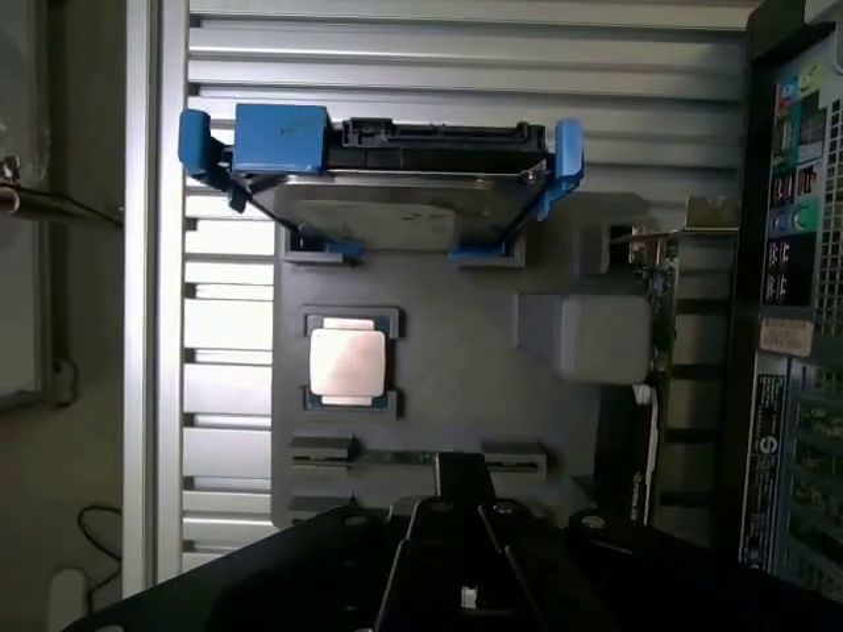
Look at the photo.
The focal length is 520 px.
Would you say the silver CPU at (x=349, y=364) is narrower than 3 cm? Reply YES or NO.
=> NO
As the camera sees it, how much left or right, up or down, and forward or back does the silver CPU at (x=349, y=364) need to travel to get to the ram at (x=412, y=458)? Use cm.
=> right: 3.5 cm; down: 5.7 cm; forward: 1.5 cm
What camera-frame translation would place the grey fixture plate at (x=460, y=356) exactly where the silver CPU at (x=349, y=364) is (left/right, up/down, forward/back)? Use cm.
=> left: 6.3 cm; down: 0.4 cm; back: 1.2 cm
